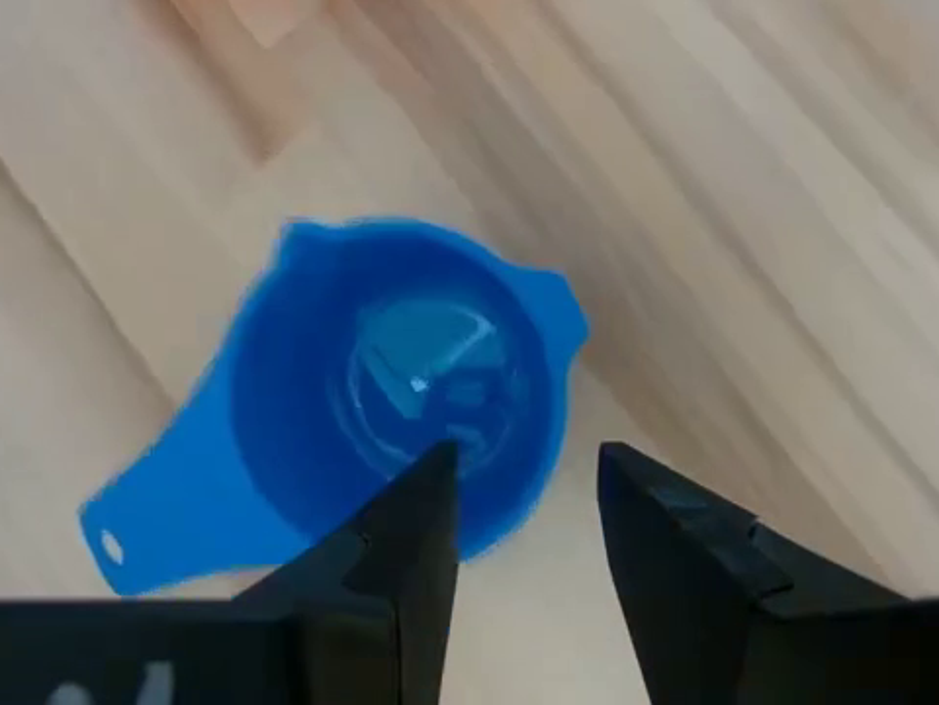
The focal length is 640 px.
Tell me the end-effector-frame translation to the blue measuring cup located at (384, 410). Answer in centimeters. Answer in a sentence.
Move 3.7 centimeters to the left, 2.4 centimeters down and 7.2 centimeters forward.
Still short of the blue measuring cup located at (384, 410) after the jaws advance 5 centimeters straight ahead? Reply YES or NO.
YES
